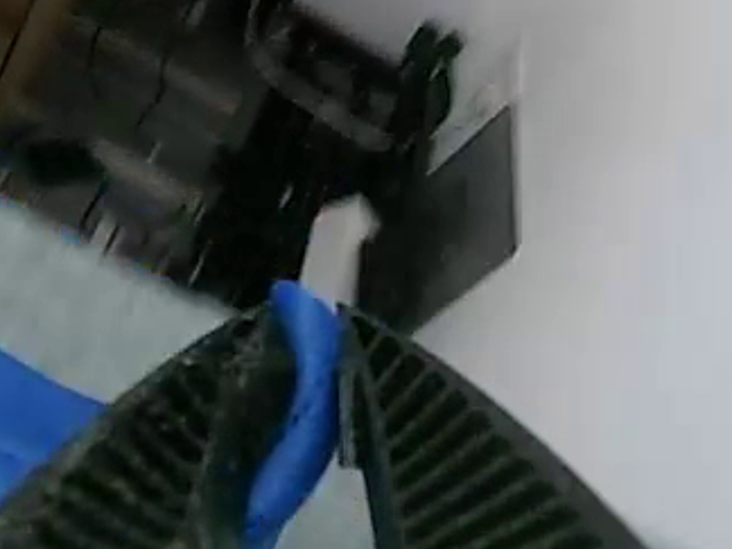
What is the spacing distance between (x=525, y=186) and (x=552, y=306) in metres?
0.187

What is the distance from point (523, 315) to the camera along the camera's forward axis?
3.426 feet

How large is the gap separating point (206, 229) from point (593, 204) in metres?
0.617

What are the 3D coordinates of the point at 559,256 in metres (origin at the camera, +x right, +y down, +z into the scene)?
(0.192, -0.018, 1.026)

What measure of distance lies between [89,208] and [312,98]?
0.358 metres

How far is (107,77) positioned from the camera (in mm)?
1496

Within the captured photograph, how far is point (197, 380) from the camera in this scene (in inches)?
4.82

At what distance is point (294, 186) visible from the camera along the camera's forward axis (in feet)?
4.885

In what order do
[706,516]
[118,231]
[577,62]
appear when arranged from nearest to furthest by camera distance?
1. [706,516]
2. [577,62]
3. [118,231]

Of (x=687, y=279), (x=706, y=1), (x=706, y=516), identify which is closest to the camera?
(x=706, y=516)

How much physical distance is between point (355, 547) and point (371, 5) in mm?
1142

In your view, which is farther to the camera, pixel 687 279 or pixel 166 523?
pixel 687 279

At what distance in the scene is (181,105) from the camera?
1540 millimetres

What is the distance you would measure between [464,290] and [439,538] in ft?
3.410

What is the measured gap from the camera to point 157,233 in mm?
1392

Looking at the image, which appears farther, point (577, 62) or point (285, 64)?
point (285, 64)

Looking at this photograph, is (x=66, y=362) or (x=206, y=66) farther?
(x=206, y=66)

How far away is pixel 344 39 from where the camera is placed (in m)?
1.509

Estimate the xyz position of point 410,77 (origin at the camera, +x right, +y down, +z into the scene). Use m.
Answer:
(0.062, -0.275, 1.426)

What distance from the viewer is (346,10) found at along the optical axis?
1490mm

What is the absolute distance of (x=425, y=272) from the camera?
1.237 metres

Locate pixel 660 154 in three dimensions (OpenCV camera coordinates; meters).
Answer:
(0.269, -0.110, 0.943)

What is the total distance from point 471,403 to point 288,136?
4.707 ft
